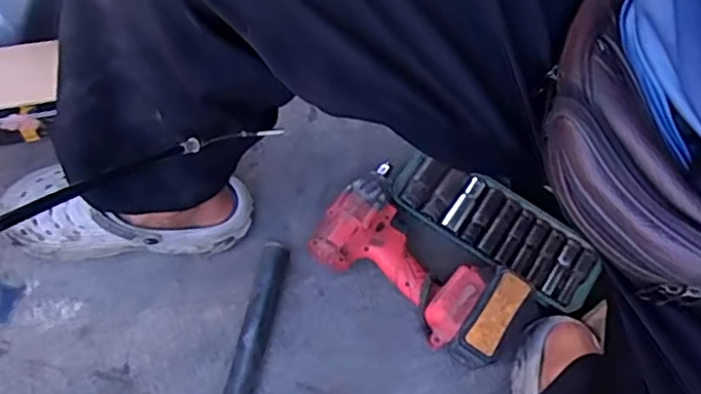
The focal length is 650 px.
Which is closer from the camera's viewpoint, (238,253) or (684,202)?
(684,202)

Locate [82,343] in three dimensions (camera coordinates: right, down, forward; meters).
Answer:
(-0.311, 0.170, 0.749)

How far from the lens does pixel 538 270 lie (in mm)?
800

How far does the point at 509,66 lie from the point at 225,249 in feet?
1.52

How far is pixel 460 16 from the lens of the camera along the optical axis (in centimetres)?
39.9

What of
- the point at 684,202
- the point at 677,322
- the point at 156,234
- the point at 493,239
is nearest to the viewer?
the point at 684,202

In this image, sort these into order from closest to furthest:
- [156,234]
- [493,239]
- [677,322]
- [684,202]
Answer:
[684,202]
[677,322]
[156,234]
[493,239]

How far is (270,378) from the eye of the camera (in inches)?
29.49

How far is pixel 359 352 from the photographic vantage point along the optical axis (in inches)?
30.42

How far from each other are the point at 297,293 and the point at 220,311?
0.308 feet

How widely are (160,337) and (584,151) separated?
559 mm

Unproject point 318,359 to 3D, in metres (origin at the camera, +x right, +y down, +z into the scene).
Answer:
(-0.038, 0.193, 0.764)

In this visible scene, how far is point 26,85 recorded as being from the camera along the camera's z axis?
577 mm

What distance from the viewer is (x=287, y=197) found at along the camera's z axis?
2.728ft

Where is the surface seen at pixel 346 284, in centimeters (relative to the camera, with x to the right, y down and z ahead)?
(-0.4, 10.7, 78.9)

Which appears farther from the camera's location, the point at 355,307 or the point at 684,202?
the point at 355,307

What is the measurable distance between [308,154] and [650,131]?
525 millimetres

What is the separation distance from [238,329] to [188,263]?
0.10 m

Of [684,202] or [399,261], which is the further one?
[399,261]

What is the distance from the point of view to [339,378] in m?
0.76

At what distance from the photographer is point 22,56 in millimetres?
612

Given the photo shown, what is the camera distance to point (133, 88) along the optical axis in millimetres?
488

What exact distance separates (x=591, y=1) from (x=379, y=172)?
41.5 centimetres
